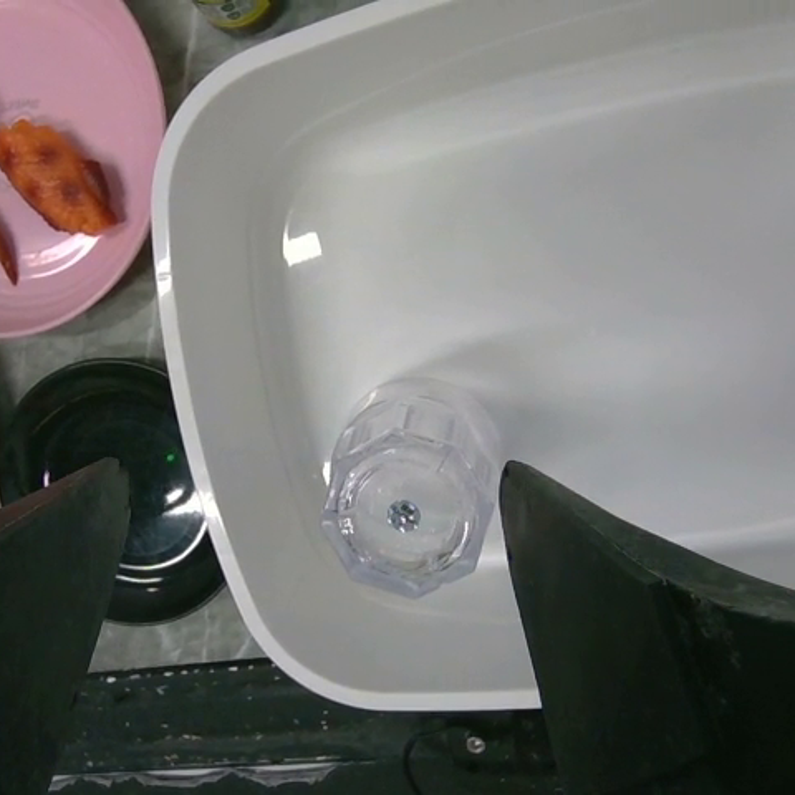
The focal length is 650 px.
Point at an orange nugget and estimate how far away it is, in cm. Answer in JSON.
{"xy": [63, 183], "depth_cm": 32.6}
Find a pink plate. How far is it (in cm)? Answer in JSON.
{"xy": [67, 65], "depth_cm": 33.4}
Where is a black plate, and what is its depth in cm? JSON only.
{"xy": [96, 409], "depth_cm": 35.5}
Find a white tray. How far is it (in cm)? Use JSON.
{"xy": [578, 219], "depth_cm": 30.4}
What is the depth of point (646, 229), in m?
0.299
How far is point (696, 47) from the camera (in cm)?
27.8
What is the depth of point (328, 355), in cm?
33.4
